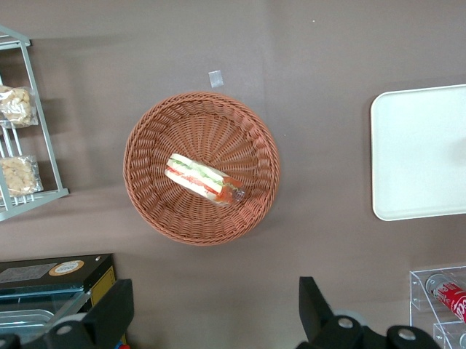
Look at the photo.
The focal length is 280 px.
Q1. With the picture turned half a revolution, where would the sandwich lie relative to the gripper, left or right?
A1. right

Q2. If the sandwich were moved farther out on its current side of the gripper, which way would it go in the image, left or right?
A2. left

